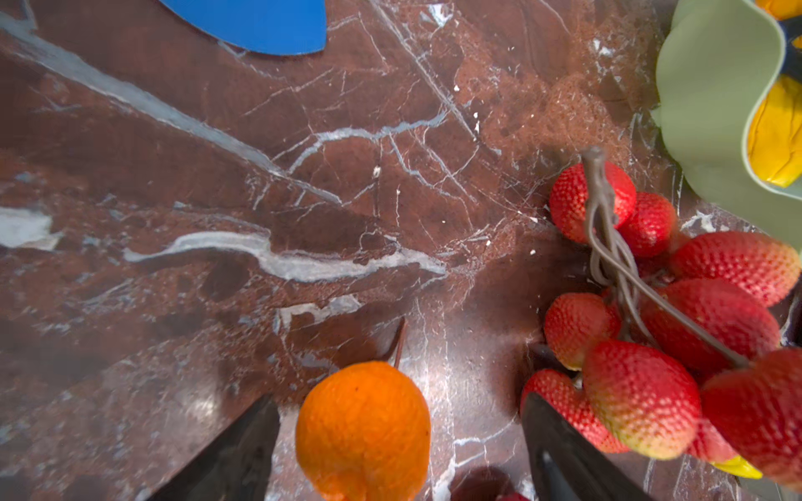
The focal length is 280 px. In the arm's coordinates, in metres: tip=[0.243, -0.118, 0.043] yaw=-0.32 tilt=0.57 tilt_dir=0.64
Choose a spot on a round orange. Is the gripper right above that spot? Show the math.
Round orange: at (364, 433)
Spot straight below the gripper: (397, 412)
Error right in the image ≈ -0.012 m
Error up in the image ≈ -0.002 m
Image right, in the arm's axes = (cos(yaw), sin(yaw)) = (cos(-0.32), sin(-0.32)) = (0.949, -0.315)
Image up, in the arm's axes = (-sin(yaw), cos(yaw)) = (0.315, 0.949)
Move = error right · image right + error up · image up = -0.012 · (0.949, -0.315) + (-0.002) · (0.315, 0.949) = (-0.012, 0.002) m
New position = tip + move = (0.243, -0.118) + (-0.012, 0.002) = (0.231, -0.116) m
Length of the move = √((-0.012)² + 0.002²) = 0.012 m
Lined up (within 0.02 m)? 0.012 < 0.02, so yes
